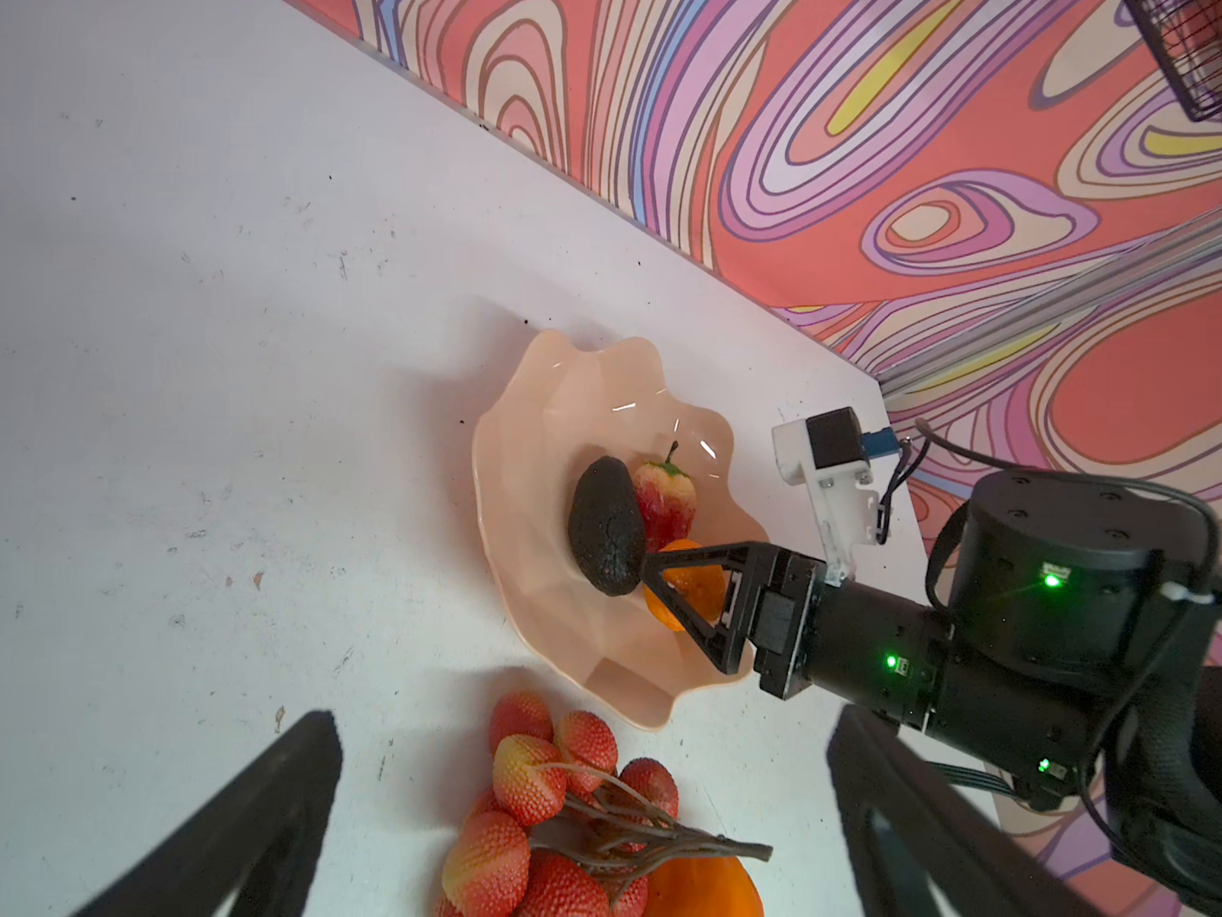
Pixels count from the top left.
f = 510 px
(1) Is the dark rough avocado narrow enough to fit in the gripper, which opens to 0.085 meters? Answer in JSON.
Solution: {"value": true}
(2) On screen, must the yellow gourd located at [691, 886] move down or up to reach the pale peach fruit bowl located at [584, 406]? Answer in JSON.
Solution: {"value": "up"}
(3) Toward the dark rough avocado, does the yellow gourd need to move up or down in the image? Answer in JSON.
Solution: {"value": "up"}
